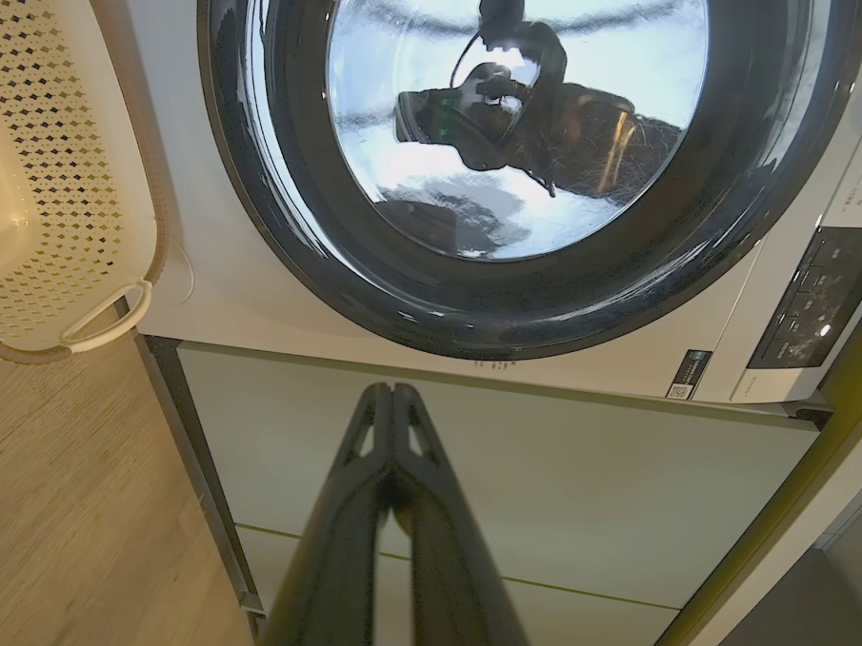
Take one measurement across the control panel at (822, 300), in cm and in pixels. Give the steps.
Physical size ~ 14.4 cm
Opposite edges: (788, 367), (859, 229)
Size in pixels = sqrt((859 - 788)**2 + (367 - 229)**2) = 155 px
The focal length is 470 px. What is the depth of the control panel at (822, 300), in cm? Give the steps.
Distance = focal length * physical size / size in pixels = 470 * 14.4 / 155 = 43.7 cm
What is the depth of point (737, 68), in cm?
33.5
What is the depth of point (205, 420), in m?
0.71
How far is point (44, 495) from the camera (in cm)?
54.0
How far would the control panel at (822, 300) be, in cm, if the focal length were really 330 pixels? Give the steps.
Distance = focal length * physical size / size in pixels = 330 * 14.4 / 155 = 30.7 cm
